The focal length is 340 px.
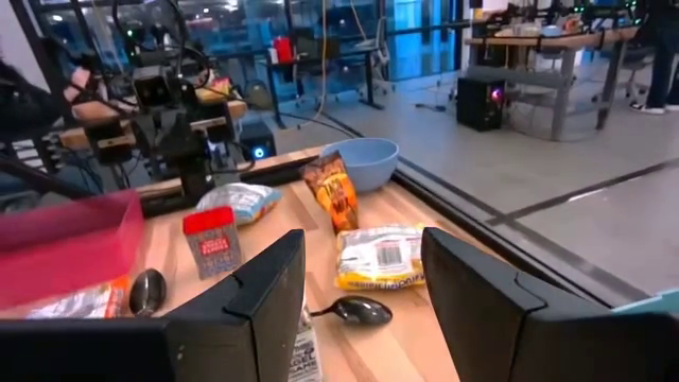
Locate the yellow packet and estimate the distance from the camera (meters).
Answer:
(383, 256), 0.428 meters

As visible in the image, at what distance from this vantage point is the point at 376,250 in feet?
1.42

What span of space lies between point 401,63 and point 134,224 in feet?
16.41

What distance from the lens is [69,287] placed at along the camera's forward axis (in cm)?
46.5

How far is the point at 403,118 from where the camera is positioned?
4252mm

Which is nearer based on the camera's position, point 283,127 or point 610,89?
point 610,89

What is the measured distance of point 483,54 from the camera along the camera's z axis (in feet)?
11.37

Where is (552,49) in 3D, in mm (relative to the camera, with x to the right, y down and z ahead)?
(1735, -1120, 2764)

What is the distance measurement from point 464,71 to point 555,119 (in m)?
1.07

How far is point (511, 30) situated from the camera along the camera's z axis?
3044 millimetres

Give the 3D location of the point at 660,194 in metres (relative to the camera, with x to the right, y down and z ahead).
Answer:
(1.997, 0.043, 2.113)

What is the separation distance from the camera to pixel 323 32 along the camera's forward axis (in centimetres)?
443.0

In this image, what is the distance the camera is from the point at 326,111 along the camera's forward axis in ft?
15.79

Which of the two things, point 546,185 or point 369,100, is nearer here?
point 546,185

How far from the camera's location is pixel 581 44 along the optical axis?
2.47 meters

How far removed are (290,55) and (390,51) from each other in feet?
5.03

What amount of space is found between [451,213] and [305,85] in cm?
441.8
